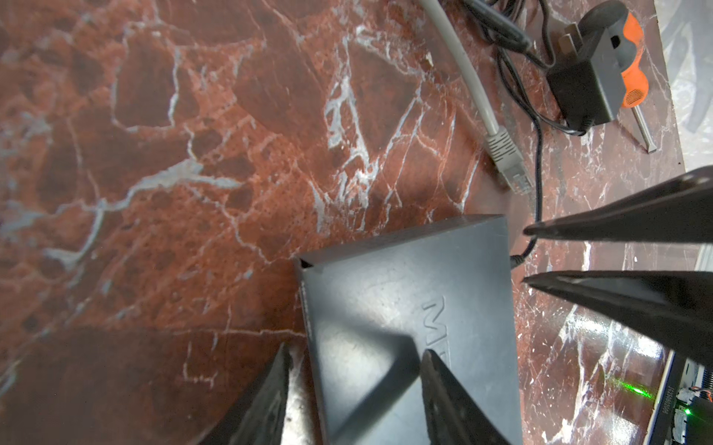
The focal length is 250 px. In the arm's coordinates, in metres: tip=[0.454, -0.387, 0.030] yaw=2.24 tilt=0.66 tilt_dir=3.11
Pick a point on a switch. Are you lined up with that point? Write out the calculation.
Switch: pixel (405, 300)
Spot straight below the gripper: (352, 366)
Gap right in the image: about 0.016 m
Gap up in the image: about 0.024 m
Image right, in the arm's axes = (cos(yaw), sin(yaw)) = (cos(2.24), sin(2.24)) = (-0.620, 0.784)
Image up, in the arm's axes = (-sin(yaw), cos(yaw)) = (-0.784, -0.620)
Move = gap right * image right + gap up * image up = 0.016 * (-0.620, 0.784) + 0.024 * (-0.784, -0.620) = (-0.029, -0.002) m
Target = tip + move = (0.454, -0.387) + (-0.029, -0.002) = (0.425, -0.389) m
Distance to move = sqrt((-0.029)^2 + (-0.002)^2) = 0.029 m
Lined up (within 0.02 m)? 0.029 >= 0.02, so no
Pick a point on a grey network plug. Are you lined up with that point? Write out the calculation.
Grey network plug: pixel (505, 154)
Spot straight below the gripper: (352, 366)
Gap right in the image: about 0.099 m
Gap up in the image: about 0.088 m
Image right, in the arm's axes = (cos(yaw), sin(yaw)) = (cos(2.24), sin(2.24)) = (-0.620, 0.784)
Image up, in the arm's axes = (-sin(yaw), cos(yaw)) = (-0.784, -0.620)
Move = gap right * image right + gap up * image up = 0.099 * (-0.620, 0.784) + 0.088 * (-0.784, -0.620) = (-0.130, 0.023) m
Target = tip + move = (0.454, -0.387) + (-0.130, 0.023) = (0.324, -0.364) m
Distance to move = sqrt((-0.130)^2 + 0.023^2) = 0.132 m
Lined up (within 0.02 m)? 0.132 >= 0.02, so no
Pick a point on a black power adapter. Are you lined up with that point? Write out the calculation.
Black power adapter: pixel (582, 84)
Spot straight below the gripper: (352, 366)
Gap right in the image: about 0.169 m
Gap up in the image: about 0.138 m
Image right, in the arm's axes = (cos(yaw), sin(yaw)) = (cos(2.24), sin(2.24)) = (-0.620, 0.784)
Image up, in the arm's axes = (-sin(yaw), cos(yaw)) = (-0.784, -0.620)
Move = gap right * image right + gap up * image up = 0.169 * (-0.620, 0.784) + 0.138 * (-0.784, -0.620) = (-0.213, 0.047) m
Target = tip + move = (0.454, -0.387) + (-0.213, 0.047) = (0.241, -0.340) m
Distance to move = sqrt((-0.213)^2 + 0.047^2) = 0.218 m
Lined up (within 0.02 m)? 0.218 >= 0.02, so no
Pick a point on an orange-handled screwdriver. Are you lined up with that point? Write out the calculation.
Orange-handled screwdriver: pixel (632, 76)
Spot straight below the gripper: (352, 366)
Gap right in the image: about 0.249 m
Gap up in the image: about 0.163 m
Image right, in the arm's axes = (cos(yaw), sin(yaw)) = (cos(2.24), sin(2.24)) = (-0.620, 0.784)
Image up, in the arm's axes = (-sin(yaw), cos(yaw)) = (-0.784, -0.620)
Move = gap right * image right + gap up * image up = 0.249 * (-0.620, 0.784) + 0.163 * (-0.784, -0.620) = (-0.282, 0.094) m
Target = tip + move = (0.454, -0.387) + (-0.282, 0.094) = (0.172, -0.293) m
Distance to move = sqrt((-0.282)^2 + 0.094^2) = 0.297 m
Lined up (within 0.02 m)? 0.297 >= 0.02, so no
